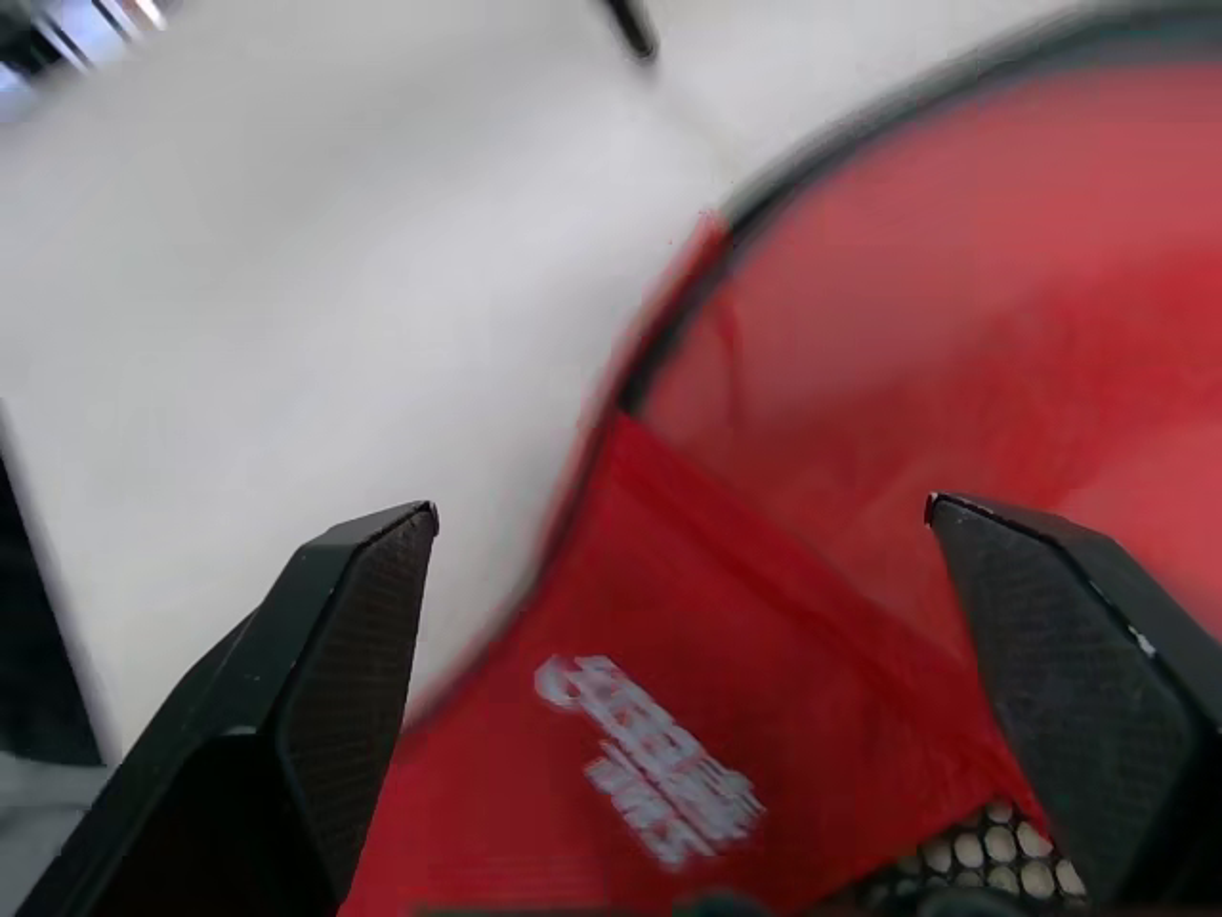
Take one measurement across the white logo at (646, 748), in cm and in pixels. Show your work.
Real size ≈ 1.5 cm
Opposite edges: (604, 791), (673, 722)
Size in the image = √((673 − 604)² + (791 − 722)²) = 98 px
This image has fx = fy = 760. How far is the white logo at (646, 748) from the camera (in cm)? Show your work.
Depth = focal length × real size / size in the image = 760 × 1.5 / 98 = 11.6 cm
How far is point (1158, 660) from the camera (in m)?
0.062
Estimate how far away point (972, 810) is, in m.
0.103
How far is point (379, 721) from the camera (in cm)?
7.9
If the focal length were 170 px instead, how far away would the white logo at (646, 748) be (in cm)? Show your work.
Depth = focal length × real size / size in the image = 170 × 1.5 / 98 = 2.6 cm
